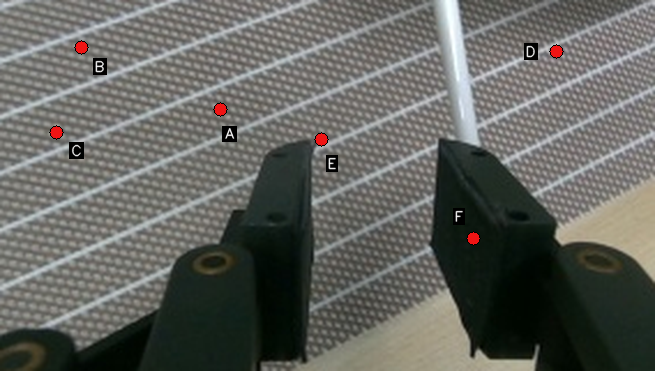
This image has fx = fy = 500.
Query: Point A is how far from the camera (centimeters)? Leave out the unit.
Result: 13.2
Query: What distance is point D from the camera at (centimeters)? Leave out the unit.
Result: 14.9
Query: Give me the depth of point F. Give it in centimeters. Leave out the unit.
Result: 8.1
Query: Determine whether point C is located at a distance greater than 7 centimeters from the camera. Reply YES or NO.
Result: YES
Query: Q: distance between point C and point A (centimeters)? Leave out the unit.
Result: 4.0
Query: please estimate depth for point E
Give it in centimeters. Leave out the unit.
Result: 13.7
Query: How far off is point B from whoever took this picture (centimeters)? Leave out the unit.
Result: 12.6
